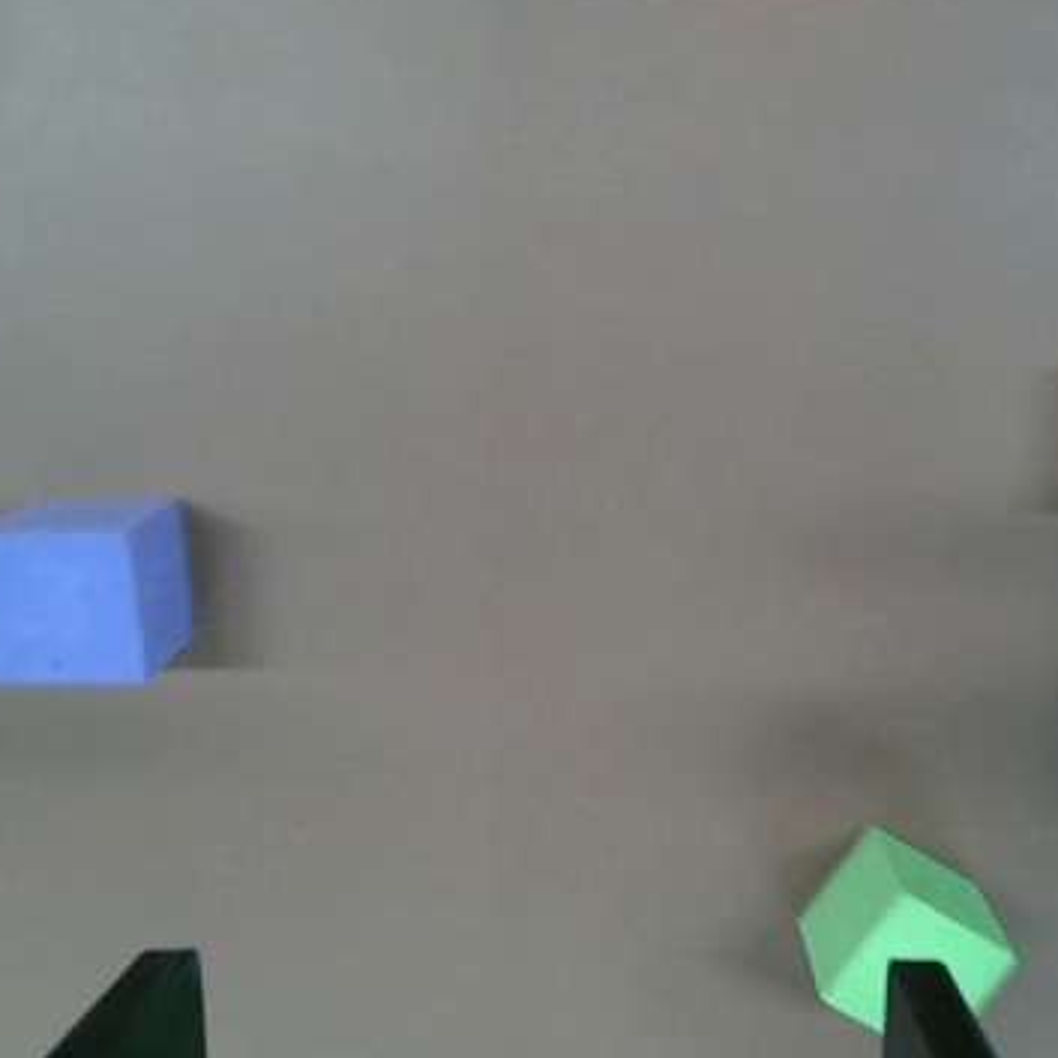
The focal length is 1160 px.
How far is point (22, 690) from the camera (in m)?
0.506
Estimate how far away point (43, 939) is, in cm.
53.8
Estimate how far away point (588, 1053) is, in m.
0.559
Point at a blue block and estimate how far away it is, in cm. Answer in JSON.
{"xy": [79, 585], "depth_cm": 43.3}
